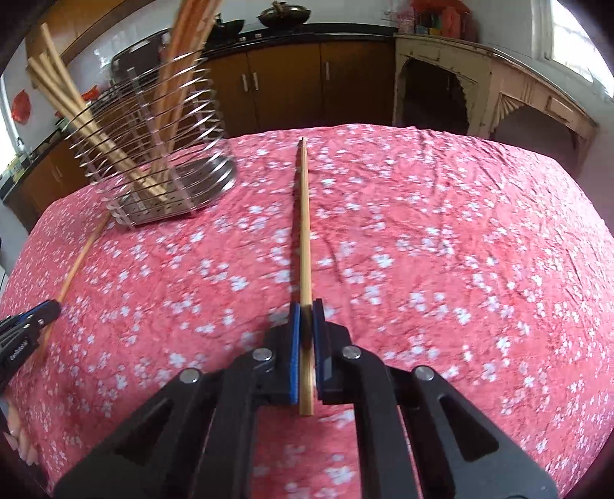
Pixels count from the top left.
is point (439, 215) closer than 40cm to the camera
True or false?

True

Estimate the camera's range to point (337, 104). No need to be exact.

112cm or so.

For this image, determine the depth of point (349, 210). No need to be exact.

It's roughly 18cm from the lens.

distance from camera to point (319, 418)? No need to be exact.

About 9cm from the camera.

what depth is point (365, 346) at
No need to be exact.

It's roughly 11cm from the lens.

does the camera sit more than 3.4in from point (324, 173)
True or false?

True

